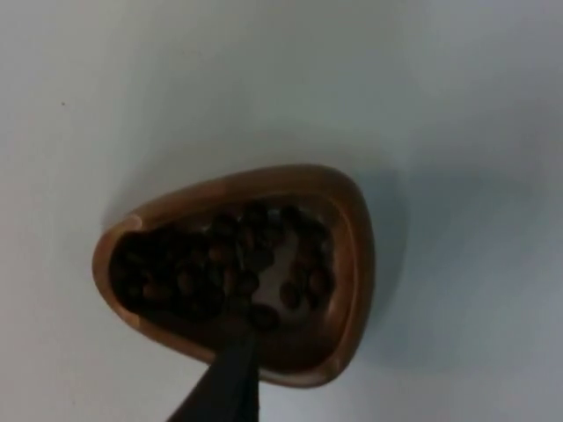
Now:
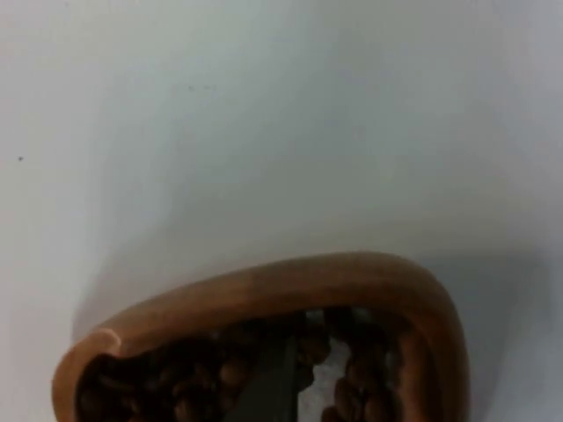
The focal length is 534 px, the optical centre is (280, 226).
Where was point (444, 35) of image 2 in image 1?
[361, 18]
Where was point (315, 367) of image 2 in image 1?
[274, 250]
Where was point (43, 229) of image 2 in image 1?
[80, 155]
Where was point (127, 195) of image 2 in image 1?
[140, 131]
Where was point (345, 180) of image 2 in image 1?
[295, 120]
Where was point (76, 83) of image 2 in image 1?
[104, 50]
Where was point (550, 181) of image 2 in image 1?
[436, 121]
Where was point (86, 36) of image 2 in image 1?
[111, 17]
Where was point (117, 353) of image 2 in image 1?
[140, 229]
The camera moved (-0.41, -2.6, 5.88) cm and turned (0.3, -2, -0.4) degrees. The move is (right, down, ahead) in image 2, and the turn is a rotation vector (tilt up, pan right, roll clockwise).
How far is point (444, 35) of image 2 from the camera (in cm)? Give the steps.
In image 1: (361, 18)
Lens distortion: small
Without the rotation = (361, 18) rotated by (-0.3, 2, 0.4) degrees = (381, 21)
Disparity in x = 381 − 444 = -63 px
Pixels from centre = 381 − 280 = 101 px
Depth = (focal length × move right − pixels from centre × move ahead) / disparity = (534 × (-0.41) − 101 × 5.88) / (-63) = (-218.94 − 593.88) / (-63) = -812.82 / (-63) = 12.9 cm
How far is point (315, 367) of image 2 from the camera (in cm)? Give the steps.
In image 1: (274, 250)
Lens distortion: small
Without the rotation = (274, 250) rotated by (-0.3, 2, 0.4) degrees = (292, 253)
Disparity in y = 253 − 367 = -114 px
Pixels from centre = 253 − 226 = 27 px
Depth = (focal length × move down − pixels from centre × move ahead) / disparity = (534 × (-2.6) − 27 × 5.88) / (-114) = (-1388.4 − 158.76) / (-114) = -1547.16 / (-114) = 13.6 cm
